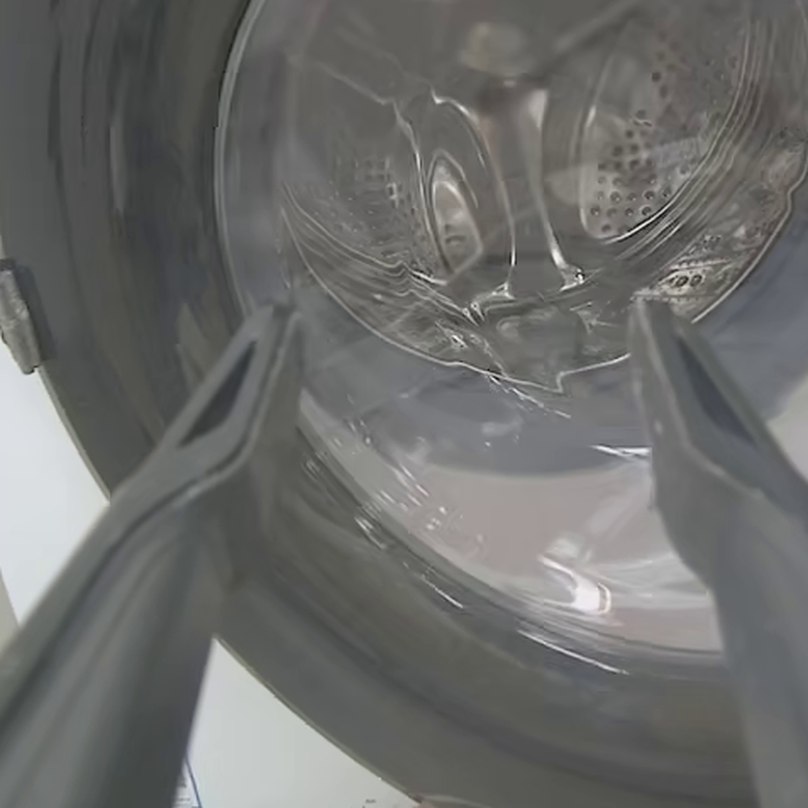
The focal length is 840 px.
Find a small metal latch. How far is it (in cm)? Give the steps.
Location: (4, 275)
Edge pixels: (1, 260), (30, 374)
Span in pixels = √((30 − 1)² + (374 − 260)²) = 118 px
Physical span ≈ 4.9 cm
Depth = focal length × physical span / span in pixels = 840 × 4.9 / 118 = 34.9 cm
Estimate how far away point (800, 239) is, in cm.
42.9
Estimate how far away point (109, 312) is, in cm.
35.1
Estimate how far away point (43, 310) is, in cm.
34.3
